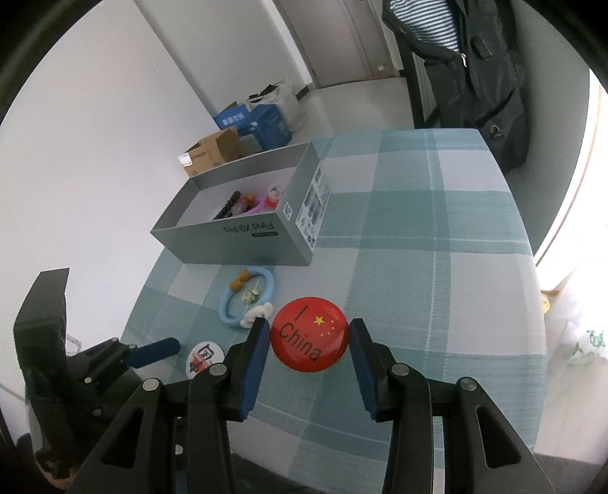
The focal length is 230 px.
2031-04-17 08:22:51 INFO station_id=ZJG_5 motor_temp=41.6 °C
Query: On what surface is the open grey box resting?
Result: The open grey box is resting on the table covered with a checked cloth.
Query: Work out how far the box at [236, 243] is from the camera's viewpoint. In centimetres, please. A rough figure will do. Don't use digits.
Result: nineteen centimetres
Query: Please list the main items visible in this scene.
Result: Grey box, red badge, blue ring-shaped band, checked tablecloth, dark jacket, cardboard box, gripper.
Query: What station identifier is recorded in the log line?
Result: The recorded station identifier is ZJG_5.
Query: Is the spot at [456, 166] set back farther from the camera than the spot at [260, 455]?
Result: yes
Query: What's the distance between the box at [236, 243] and the spot at [129, 194] (centimetres)? A rough figure will do. Don't use digits.
Result: ninety-seven centimetres
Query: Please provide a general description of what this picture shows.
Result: A black gripper is positioned over a table with a teal and white checked cloth, on which there are a grey box, a round red badge and several small items, with clothing and more boxes in the background.
Query: Which is closest to the camera between the spot at [145, 307] and the spot at [233, 396]?
Result: the spot at [233, 396]
